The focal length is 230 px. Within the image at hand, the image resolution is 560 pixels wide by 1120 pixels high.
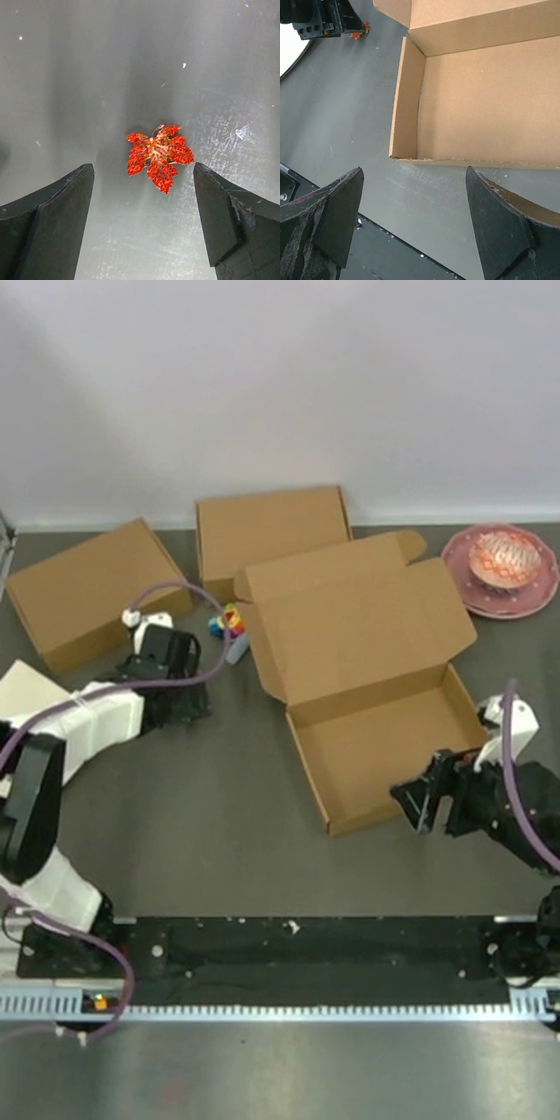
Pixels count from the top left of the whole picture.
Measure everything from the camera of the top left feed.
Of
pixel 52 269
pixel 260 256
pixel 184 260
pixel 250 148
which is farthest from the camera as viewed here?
pixel 184 260

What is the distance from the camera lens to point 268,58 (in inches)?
5.78

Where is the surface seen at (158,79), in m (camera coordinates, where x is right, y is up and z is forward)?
(0.012, 0.040, 0.149)

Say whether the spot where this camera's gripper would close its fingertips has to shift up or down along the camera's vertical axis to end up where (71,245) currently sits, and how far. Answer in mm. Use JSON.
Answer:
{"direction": "down", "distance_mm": 31}

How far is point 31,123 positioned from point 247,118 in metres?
0.148

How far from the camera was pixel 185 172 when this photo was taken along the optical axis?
16.4 cm

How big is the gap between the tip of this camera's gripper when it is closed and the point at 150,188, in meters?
0.025

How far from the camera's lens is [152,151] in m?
0.156

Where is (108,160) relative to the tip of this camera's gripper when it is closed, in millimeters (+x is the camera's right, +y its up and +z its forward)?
(-24, 5, 12)

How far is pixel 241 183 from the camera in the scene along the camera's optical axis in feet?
0.548

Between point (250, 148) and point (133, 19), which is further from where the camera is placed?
point (250, 148)

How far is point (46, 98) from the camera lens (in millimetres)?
151

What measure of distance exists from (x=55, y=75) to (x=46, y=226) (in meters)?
0.102

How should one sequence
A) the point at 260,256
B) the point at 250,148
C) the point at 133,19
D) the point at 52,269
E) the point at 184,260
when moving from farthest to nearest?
the point at 184,260 → the point at 250,148 → the point at 133,19 → the point at 52,269 → the point at 260,256

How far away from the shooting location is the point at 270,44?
145 mm

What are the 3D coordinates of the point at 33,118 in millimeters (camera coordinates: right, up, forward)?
(-72, 14, 154)

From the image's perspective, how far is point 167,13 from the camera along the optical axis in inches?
5.52

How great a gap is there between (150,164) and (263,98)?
89 mm

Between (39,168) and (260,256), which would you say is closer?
(260,256)

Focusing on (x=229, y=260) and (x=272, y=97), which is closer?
(x=229, y=260)

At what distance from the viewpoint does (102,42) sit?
0.471ft

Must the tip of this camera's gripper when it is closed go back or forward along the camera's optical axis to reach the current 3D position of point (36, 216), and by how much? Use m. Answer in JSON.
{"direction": "back", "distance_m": 0.076}

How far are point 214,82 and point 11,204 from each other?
0.133 m

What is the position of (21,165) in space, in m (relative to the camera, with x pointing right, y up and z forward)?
(-0.085, -0.018, 0.162)

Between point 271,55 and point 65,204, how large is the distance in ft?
0.498

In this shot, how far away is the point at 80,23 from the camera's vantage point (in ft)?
0.462

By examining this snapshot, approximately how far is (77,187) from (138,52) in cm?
9.0
